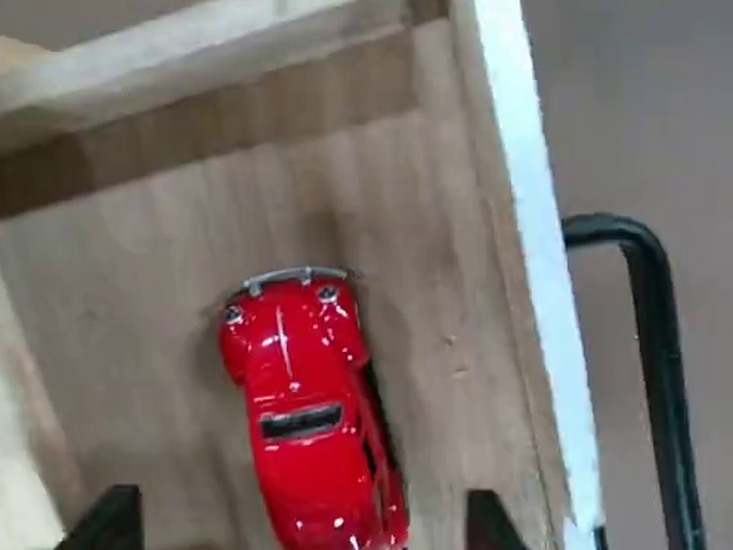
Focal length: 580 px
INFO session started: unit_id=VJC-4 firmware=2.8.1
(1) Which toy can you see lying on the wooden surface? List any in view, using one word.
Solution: Car
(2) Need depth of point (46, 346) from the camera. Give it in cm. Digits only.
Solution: 21.7
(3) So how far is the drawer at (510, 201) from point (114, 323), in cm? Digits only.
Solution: 15.5
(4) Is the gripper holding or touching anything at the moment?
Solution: Nothing that I can see
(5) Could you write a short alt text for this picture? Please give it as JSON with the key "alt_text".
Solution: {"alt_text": "A shiny red toy car inside a wooden drawer with a white front and a black handle, seen from above"}
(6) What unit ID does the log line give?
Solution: VJC-4
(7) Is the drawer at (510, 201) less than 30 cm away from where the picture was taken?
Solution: yes
